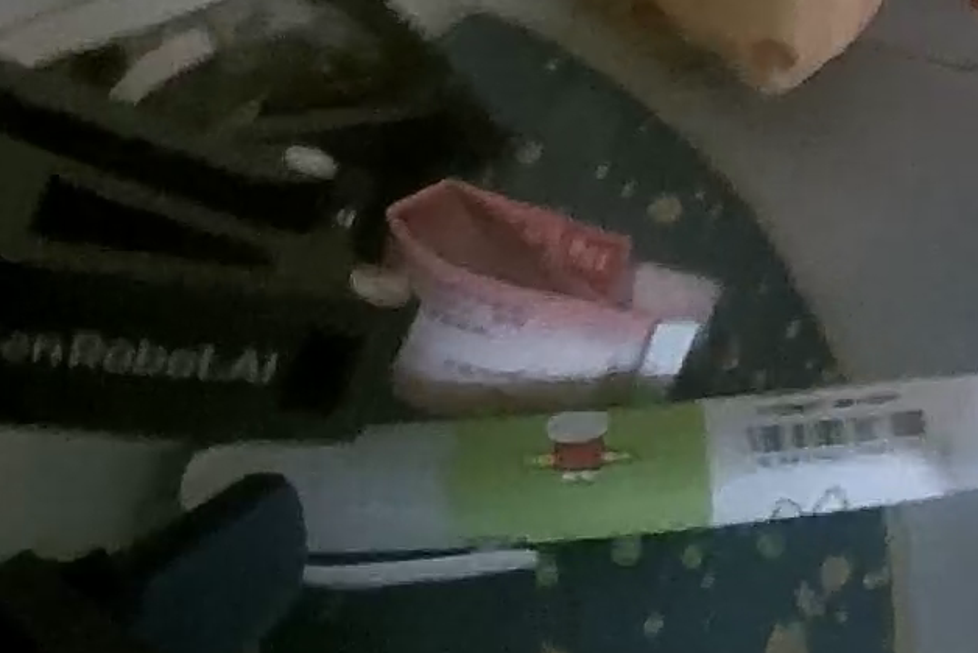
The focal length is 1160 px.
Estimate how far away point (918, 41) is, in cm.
21.5
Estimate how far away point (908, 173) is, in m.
0.201
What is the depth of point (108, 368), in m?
0.101
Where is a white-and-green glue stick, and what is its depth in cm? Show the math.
Pixel: (682, 462)
Edge pixels: (659, 406), (670, 533)
Span in pixels = √((670 − 659)² + (533 − 406)²) = 127 px
Actual span ≈ 1.8 cm
Depth = focal length × actual span ÷ span in pixels = 1160 × 1.8 ÷ 127 = 16.4 cm
